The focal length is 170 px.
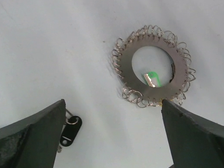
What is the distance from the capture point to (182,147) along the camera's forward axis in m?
0.105

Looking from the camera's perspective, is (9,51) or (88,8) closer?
(9,51)

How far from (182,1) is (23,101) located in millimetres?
391

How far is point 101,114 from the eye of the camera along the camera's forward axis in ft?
0.923

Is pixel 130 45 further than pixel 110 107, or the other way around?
pixel 130 45

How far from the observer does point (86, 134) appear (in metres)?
0.268

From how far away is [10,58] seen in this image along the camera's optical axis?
0.277m

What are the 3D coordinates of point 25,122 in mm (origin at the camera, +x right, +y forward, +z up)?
(-49, 97, -22)

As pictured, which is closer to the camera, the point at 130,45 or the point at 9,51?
the point at 9,51

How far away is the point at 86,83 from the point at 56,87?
0.048 meters

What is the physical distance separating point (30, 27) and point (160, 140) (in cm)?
29.9

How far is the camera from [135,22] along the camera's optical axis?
34.3 cm

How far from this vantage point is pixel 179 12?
0.375 m

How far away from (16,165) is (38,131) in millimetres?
23

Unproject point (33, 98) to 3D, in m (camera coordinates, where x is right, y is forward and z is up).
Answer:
(-0.123, 0.267, -0.024)

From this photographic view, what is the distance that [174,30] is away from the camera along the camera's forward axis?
358 mm

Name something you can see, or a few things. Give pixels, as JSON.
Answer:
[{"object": "keyring", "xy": [125, 65]}]

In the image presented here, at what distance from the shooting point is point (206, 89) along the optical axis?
335mm
